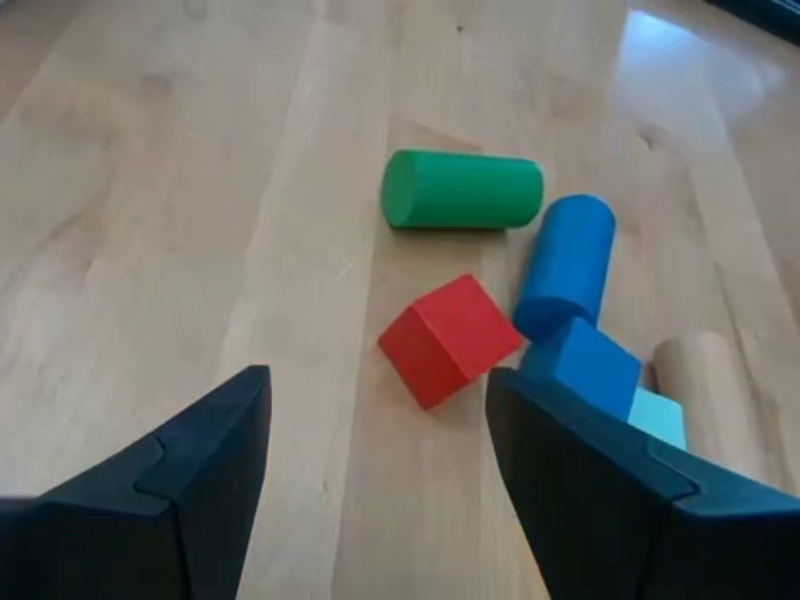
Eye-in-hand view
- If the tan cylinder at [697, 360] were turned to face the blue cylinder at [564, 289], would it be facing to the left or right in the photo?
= left
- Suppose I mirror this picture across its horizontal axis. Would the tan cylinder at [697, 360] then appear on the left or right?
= right
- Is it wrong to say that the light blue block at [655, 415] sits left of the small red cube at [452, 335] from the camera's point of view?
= yes
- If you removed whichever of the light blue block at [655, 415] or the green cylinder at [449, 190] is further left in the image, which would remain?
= the light blue block
